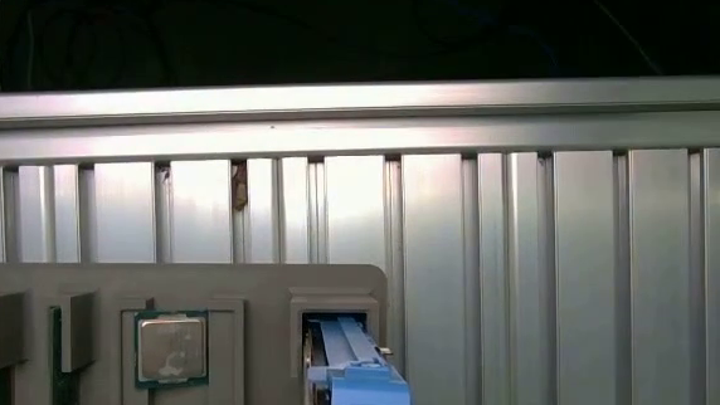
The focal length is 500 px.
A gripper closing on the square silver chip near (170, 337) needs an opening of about 32 millimetres.
